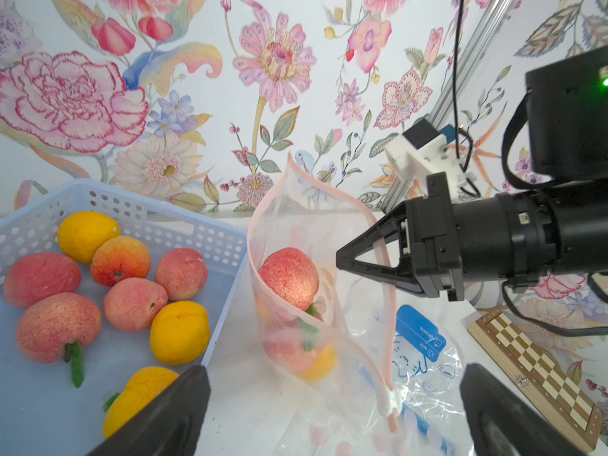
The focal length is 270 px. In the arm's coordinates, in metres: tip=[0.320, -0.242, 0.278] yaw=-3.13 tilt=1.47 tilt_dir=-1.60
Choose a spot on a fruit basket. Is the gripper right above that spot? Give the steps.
Fruit basket: pixel (31, 420)
Going straight down, the gripper lands: below the picture
Error right in the picture ≈ -0.193 m
Error up in the picture ≈ 0.059 m
Picture right, in the arm's axes = (cos(yaw), sin(yaw)) = (cos(-3.13), sin(-3.13)) = (-1.000, -0.012)
Picture up, in the arm's axes = (-sin(yaw), cos(yaw)) = (0.012, -1.000)
Move = error right · picture right + error up · picture up = -0.193 · (-1.000, -0.012) + 0.059 · (0.012, -1.000) = (0.194, -0.057) m
New position = tip + move = (0.320, -0.242) + (0.194, -0.057) = (0.514, -0.299) m
Length of the move = √(0.194² + (-0.057)²) = 0.202 m
Lined up (within 0.02 m)? 0.202 ≥ 0.02, so no
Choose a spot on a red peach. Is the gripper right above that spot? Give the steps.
Red peach: pixel (136, 299)
Going straight down, the gripper lands: below the picture
Error right in the picture ≈ -0.163 m
Error up in the picture ≈ 0.159 m
Picture right, in the arm's axes = (cos(yaw), sin(yaw)) = (cos(-3.13), sin(-3.13)) = (-1.000, -0.012)
Picture up, in the arm's axes = (-sin(yaw), cos(yaw)) = (0.012, -1.000)
Move = error right · picture right + error up · picture up = -0.163 · (-1.000, -0.012) + 0.159 · (0.012, -1.000) = (0.165, -0.157) m
New position = tip + move = (0.320, -0.242) + (0.165, -0.157) = (0.485, -0.399) m
Length of the move = √(0.165² + (-0.157)²) = 0.228 m
Lined up (within 0.02 m)? 0.228 ≥ 0.02, so no
